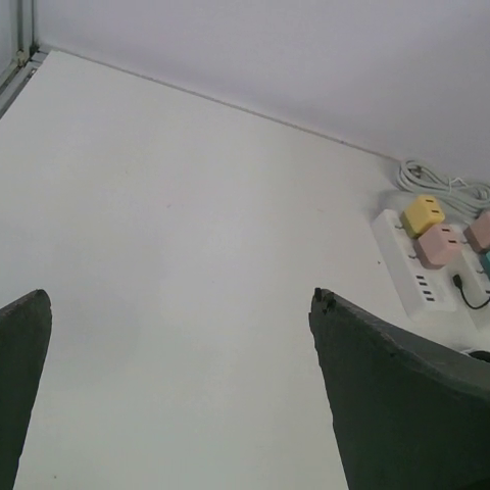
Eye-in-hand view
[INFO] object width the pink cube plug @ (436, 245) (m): 0.05
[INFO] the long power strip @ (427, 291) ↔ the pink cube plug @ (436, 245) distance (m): 0.06
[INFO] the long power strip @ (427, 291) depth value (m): 0.53
